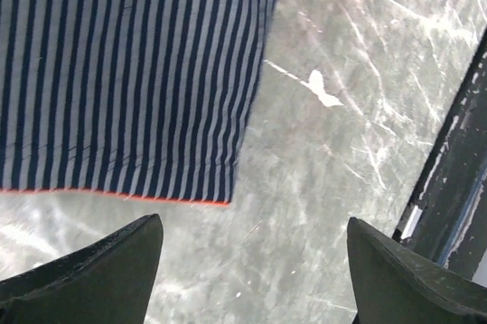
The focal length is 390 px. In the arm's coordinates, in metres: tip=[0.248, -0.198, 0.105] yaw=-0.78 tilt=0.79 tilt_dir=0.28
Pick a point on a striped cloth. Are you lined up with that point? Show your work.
Striped cloth: pixel (74, 78)
Spot straight below the gripper: (190, 177)
Gap right in the image: about -0.058 m
Gap up in the image: about 0.055 m
Image right, in the arm's axes = (cos(yaw), sin(yaw)) = (cos(-0.78), sin(-0.78)) = (0.711, -0.703)
Image up, in the arm's axes = (-sin(yaw), cos(yaw)) = (0.703, 0.711)
Move = gap right * image right + gap up * image up = -0.058 * (0.711, -0.703) + 0.055 * (0.703, 0.711) = (-0.003, 0.080) m
Target = tip + move = (0.248, -0.198) + (-0.003, 0.080) = (0.245, -0.118) m
Distance to move = sqrt((-0.003)^2 + 0.080^2) = 0.080 m
Lined up (within 0.02 m)? 0.080 >= 0.02, so no
